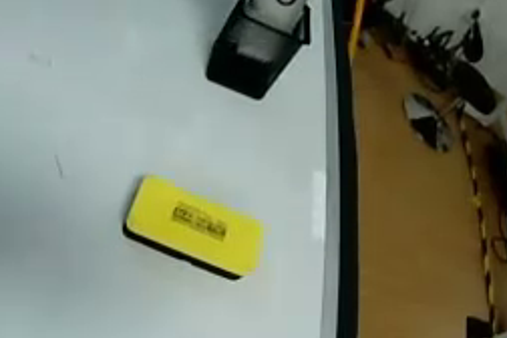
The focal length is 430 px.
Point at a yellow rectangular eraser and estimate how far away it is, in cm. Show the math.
Position in the image: (172, 220)
Edge pixels: (134, 202), (259, 258)
Size in pixels = √((259 − 134)² + (258 − 202)²) = 137 px
True size ≈ 11.0 cm
Depth = focal length × true size / size in pixels = 430 × 11.0 / 137 = 34.5 cm
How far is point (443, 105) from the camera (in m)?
2.35
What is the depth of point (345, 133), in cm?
51.2
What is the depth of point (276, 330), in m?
0.34
